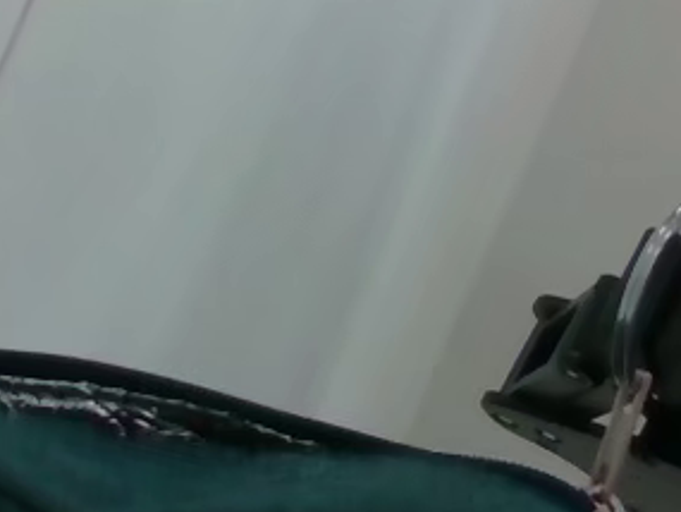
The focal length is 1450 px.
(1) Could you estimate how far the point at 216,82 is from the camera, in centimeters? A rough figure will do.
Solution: 82 cm
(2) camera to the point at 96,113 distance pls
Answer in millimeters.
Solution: 715 mm
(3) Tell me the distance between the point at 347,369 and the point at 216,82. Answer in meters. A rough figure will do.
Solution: 0.47 m
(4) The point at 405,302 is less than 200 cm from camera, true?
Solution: Yes
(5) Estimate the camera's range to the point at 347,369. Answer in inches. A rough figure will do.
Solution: 49 in
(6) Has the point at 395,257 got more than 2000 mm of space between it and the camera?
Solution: No
